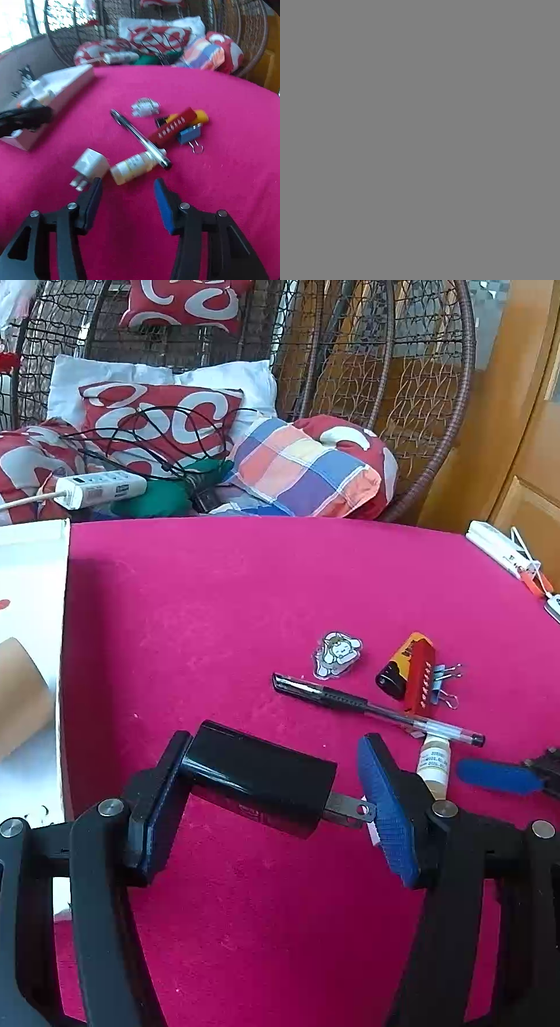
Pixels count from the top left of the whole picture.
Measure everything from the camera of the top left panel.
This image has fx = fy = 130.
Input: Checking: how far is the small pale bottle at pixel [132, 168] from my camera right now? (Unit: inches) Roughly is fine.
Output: Around 5 inches.
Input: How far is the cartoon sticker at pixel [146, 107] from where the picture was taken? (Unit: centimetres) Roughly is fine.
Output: About 20 centimetres from the camera.
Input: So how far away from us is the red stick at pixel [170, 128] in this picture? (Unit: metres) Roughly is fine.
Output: It's roughly 0.15 metres from the lens.
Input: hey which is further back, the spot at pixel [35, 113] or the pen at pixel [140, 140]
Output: My answer is the pen at pixel [140, 140].
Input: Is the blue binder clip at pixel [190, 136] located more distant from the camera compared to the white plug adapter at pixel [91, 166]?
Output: Yes.
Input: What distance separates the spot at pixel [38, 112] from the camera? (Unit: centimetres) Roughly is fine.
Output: I'd say 10 centimetres.
